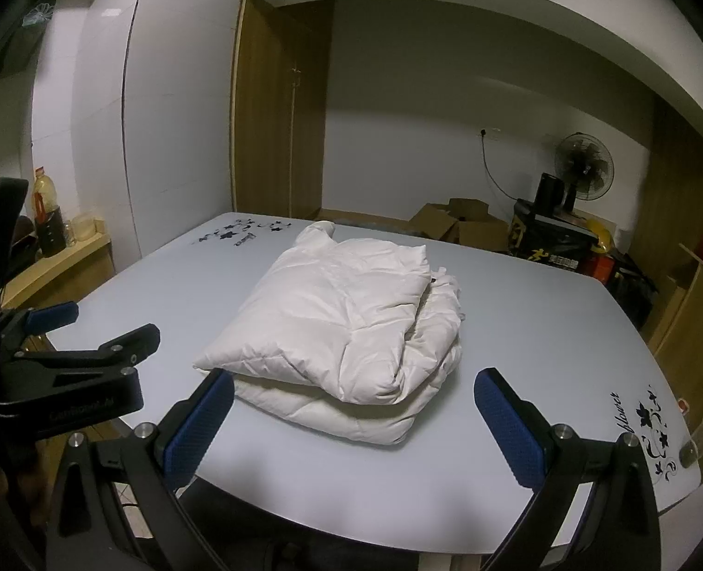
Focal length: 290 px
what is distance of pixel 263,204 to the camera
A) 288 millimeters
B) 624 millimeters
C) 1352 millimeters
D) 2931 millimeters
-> C
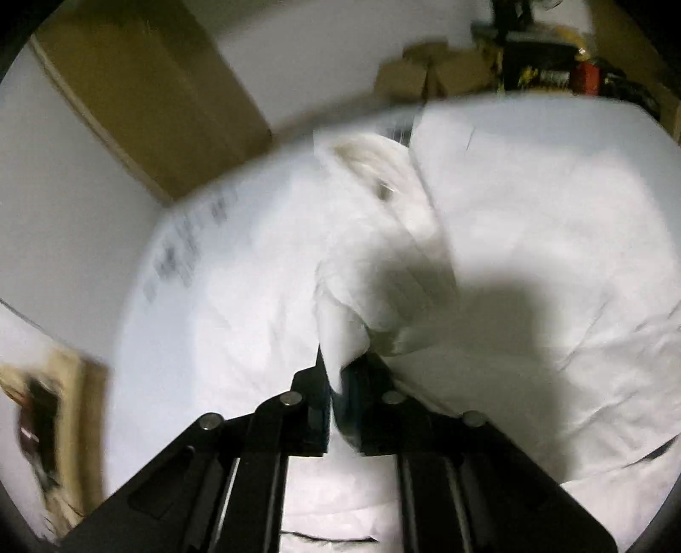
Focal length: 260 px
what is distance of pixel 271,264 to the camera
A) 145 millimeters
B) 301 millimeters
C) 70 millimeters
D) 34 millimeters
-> B
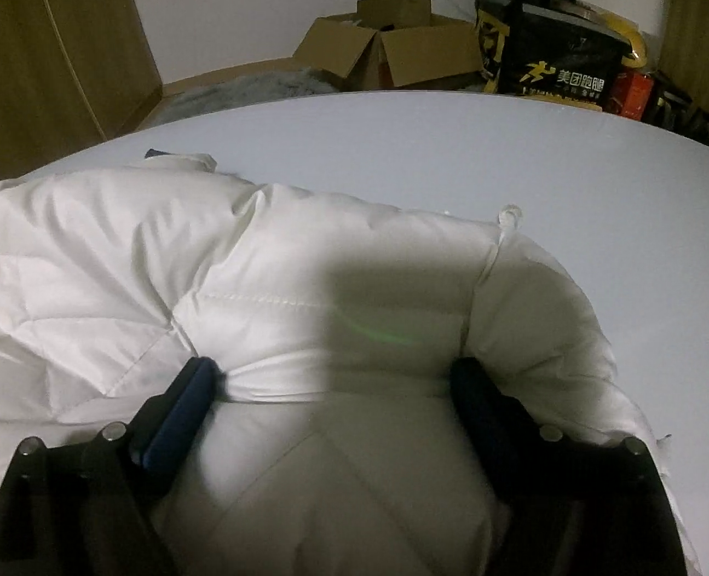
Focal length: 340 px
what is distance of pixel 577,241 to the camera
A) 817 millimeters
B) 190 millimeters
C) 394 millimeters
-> B
